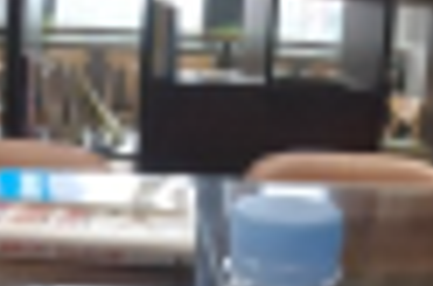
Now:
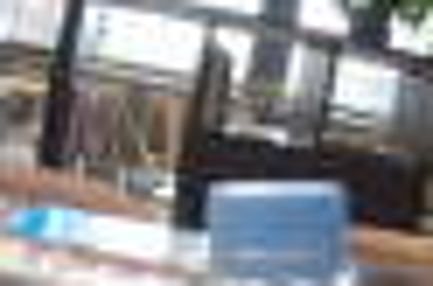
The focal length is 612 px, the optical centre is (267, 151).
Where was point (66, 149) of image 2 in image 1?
[28, 119]
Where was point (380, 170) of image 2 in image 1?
[336, 98]
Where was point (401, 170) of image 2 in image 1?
[356, 95]
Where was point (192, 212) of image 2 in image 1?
[150, 158]
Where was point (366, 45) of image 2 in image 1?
out of view
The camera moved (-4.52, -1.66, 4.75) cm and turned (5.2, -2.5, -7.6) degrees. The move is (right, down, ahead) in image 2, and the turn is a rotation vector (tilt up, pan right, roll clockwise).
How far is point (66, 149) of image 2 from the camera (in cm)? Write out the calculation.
Same point in image 1: (28, 119)
Lens distortion: too large to triangulate
Estimated depth ≈ 164.8 cm
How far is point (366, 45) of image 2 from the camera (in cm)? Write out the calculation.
Same point in image 1: out of view, so can't triangulate
Estimated depth ≈ 180.6 cm
